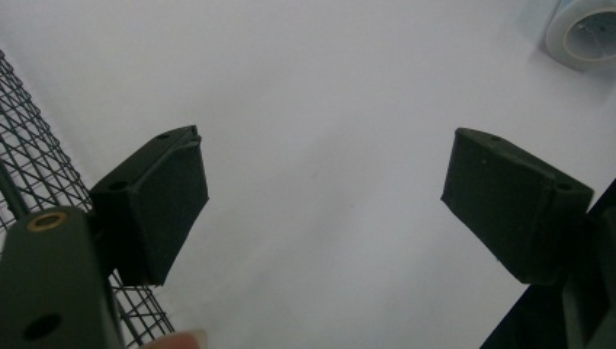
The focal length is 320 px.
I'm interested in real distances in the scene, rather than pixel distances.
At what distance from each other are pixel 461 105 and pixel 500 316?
0.137 m

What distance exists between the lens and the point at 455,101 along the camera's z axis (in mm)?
224

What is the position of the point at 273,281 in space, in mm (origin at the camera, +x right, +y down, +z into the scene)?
(-18, 56, 165)

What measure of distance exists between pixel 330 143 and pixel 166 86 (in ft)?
0.370

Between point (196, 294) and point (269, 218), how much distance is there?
0.174ft

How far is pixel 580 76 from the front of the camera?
0.247 metres

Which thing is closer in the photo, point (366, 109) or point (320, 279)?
point (320, 279)

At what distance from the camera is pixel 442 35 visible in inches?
9.79

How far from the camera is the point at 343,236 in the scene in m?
0.178

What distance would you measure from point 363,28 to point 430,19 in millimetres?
59

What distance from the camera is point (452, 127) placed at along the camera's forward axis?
215 millimetres

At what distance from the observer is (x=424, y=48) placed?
24.1 cm

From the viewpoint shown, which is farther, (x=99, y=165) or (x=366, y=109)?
(x=366, y=109)

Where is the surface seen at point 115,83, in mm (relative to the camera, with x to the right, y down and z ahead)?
(-124, -59, 201)

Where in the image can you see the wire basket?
[28, 137]

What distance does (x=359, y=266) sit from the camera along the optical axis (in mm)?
172

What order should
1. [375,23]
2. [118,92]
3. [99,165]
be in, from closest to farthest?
1. [99,165]
2. [118,92]
3. [375,23]

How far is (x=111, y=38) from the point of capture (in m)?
0.215
